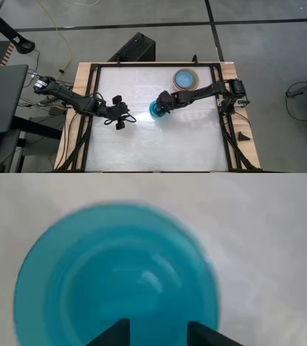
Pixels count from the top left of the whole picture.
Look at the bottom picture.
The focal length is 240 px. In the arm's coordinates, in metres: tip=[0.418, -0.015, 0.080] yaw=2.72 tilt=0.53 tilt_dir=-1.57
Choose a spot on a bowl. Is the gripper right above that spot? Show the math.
Bowl: at (116, 302)
Going straight down, the gripper lands at: (169, 325)
Gap right in the picture ≈ -0.035 m
Gap up in the picture ≈ 0.015 m
Picture right, in the arm's axes = (cos(yaw), sin(yaw)) = (cos(2.72), sin(2.72)) = (-0.912, 0.409)
Picture up, in the arm's axes = (-sin(yaw), cos(yaw)) = (-0.409, -0.912)
Move = gap right · picture right + gap up · picture up = -0.035 · (-0.912, 0.409) + 0.015 · (-0.409, -0.912) = (0.026, -0.028) m
Target = tip + move = (0.418, -0.015) + (0.026, -0.028) = (0.444, -0.043) m
Length of the move = √(0.026² + (-0.028)²) = 0.038 m
Lined up (within 0.02 m)? 0.038 ≥ 0.02, so no
